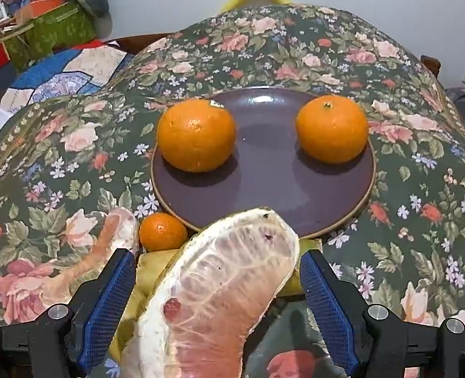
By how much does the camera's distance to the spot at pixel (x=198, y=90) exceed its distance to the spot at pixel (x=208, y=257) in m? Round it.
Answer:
0.30
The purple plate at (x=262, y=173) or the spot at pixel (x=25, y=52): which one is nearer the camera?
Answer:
purple plate at (x=262, y=173)
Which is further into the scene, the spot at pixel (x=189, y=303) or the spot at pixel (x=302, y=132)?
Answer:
spot at pixel (x=302, y=132)
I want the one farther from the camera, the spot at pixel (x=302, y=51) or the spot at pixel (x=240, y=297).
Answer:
spot at pixel (x=302, y=51)
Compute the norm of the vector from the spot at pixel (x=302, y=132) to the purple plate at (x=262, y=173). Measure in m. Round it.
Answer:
0.05
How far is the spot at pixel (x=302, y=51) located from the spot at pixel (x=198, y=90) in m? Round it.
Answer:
0.22
